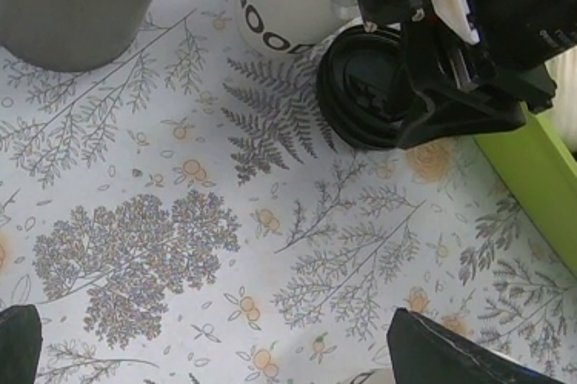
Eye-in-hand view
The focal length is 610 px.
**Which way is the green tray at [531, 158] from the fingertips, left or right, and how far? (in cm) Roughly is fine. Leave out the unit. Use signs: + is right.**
23

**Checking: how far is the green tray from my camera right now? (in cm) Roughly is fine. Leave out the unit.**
44

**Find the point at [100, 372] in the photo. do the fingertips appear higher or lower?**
higher

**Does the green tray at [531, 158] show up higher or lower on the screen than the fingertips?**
higher

